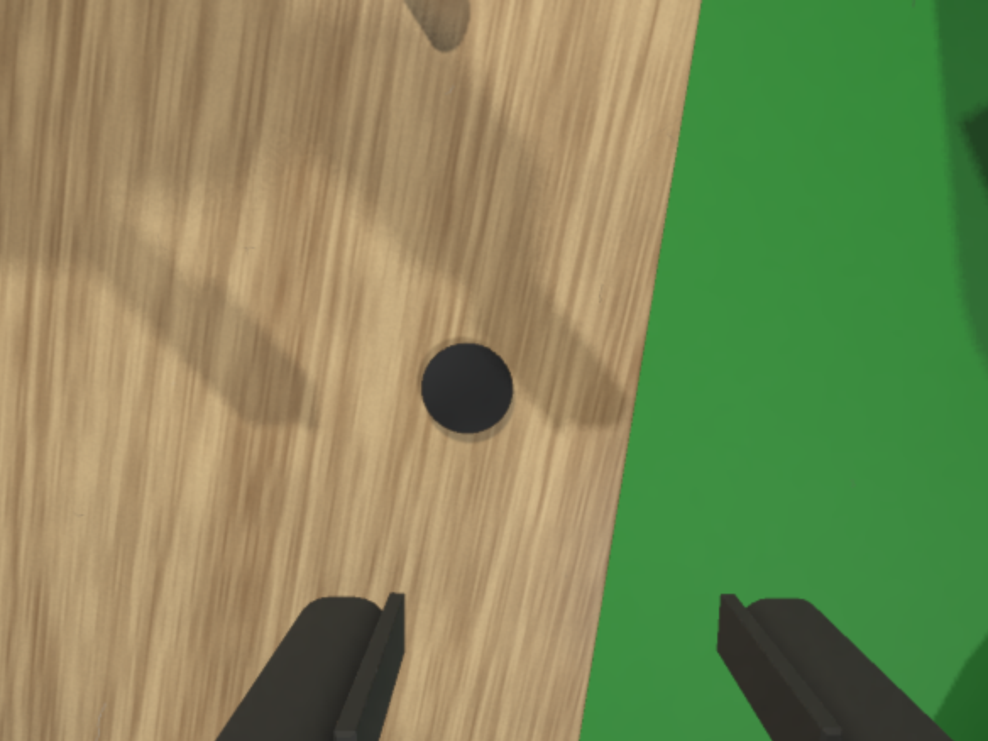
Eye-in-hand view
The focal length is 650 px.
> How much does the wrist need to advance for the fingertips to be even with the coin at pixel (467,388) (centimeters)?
About 4.0 cm.
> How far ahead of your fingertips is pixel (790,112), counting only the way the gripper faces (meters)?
0.041 m in the pointing direction.
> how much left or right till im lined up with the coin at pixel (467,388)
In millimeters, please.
Just about 17 mm to the left.
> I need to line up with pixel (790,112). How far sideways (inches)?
Maybe 2.0 in to the right.
